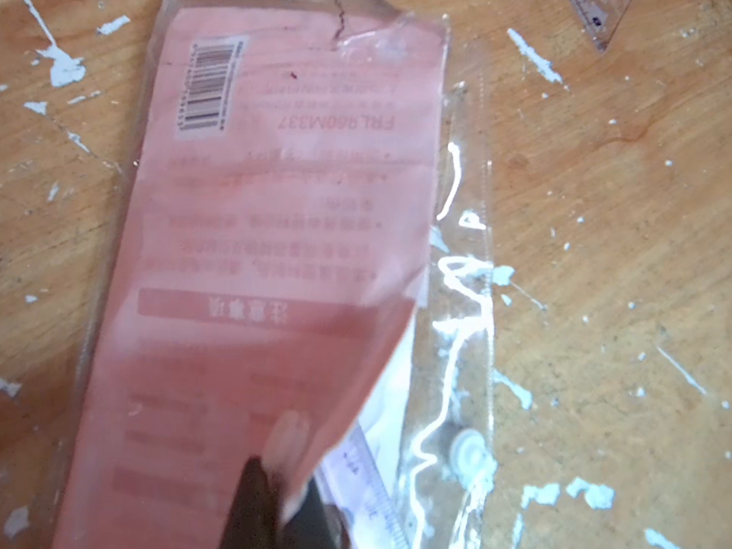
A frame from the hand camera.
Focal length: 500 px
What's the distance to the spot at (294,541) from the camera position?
About 7.8 cm
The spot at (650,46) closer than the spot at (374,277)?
No
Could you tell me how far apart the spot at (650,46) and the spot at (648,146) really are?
About 5.0 cm
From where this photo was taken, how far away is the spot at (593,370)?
About 18.1 cm
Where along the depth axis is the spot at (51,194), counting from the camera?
About 12.0 cm
